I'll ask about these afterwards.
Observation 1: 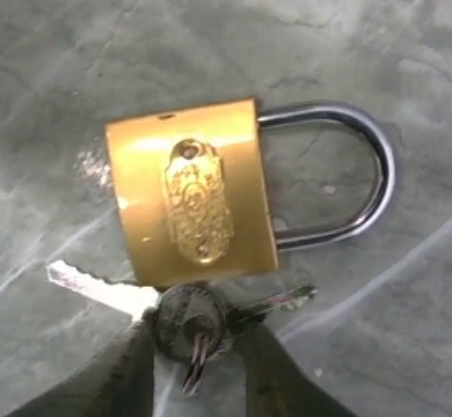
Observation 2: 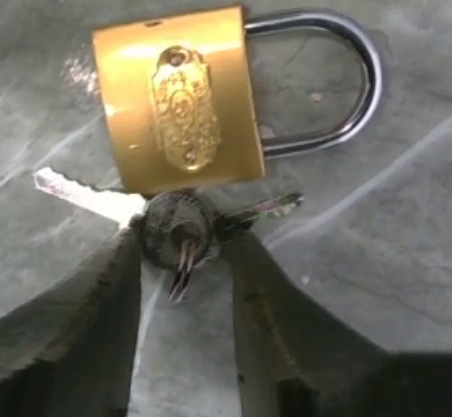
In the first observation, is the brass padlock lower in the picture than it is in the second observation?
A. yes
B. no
A
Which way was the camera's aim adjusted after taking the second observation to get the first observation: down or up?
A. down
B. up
B
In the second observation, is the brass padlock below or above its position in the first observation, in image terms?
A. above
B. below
A
